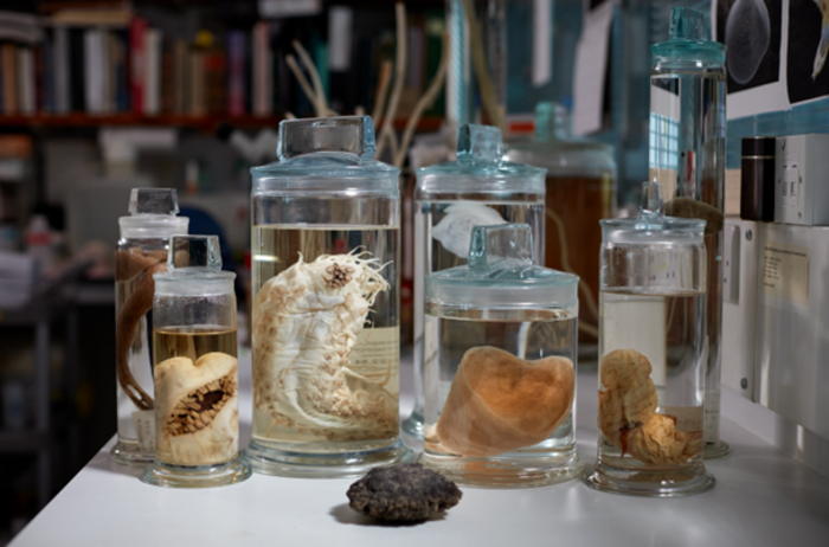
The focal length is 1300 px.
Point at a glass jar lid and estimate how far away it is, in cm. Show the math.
Position in the image: (502, 274)
Edges: (428, 275), (578, 277)
Apparent size = sqrt((578 - 428)^2 + (277 - 275)^2) = 150 px
Actual size ≈ 11.5 cm
Depth = focal length * actual size / apparent size = 1300 * 11.5 / 150 = 99.7 cm
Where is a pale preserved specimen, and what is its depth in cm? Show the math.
Position in the image: (321, 351)
Edges: (312, 263), (331, 438)
Apparent size = sqrt((331 - 312)^2 + (438 - 263)^2) = 176 px
Actual size ≈ 13.8 cm
Depth = focal length * actual size / apparent size = 1300 * 13.8 / 176 = 101.9 cm
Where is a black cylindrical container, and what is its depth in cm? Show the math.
Position in the image: (758, 179)
Edges: (757, 219), (758, 136)
Apparent size = sqrt((758 - 757)^2 + (219 - 136)^2) = 83 px
Actual size ≈ 7.1 cm
Depth = focal length * actual size / apparent size = 1300 * 7.1 / 83 = 111.2 cm
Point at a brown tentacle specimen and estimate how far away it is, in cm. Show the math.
Position in the image: (134, 314)
Edges: (135, 405), (139, 250)
Apparent size = sqrt((139 - 135)^2 + (405 - 250)^2) = 155 px
Actual size ≈ 12.7 cm
Depth = focal length * actual size / apparent size = 1300 * 12.7 / 155 = 106.5 cm
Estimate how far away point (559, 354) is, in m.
1.00
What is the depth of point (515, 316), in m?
0.99
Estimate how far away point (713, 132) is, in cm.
108.6
